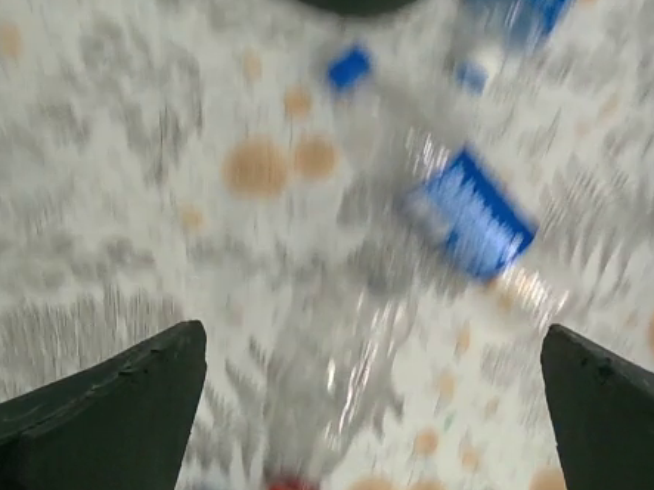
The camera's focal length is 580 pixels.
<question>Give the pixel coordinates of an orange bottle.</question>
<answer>no orange bottle in view</answer>
<question>Tell me the distance from the viewpoint to the blue-labelled bottle seen at [470, 211]. Report lengths in centimetres. Digits only.</question>
<answer>35.7</answer>
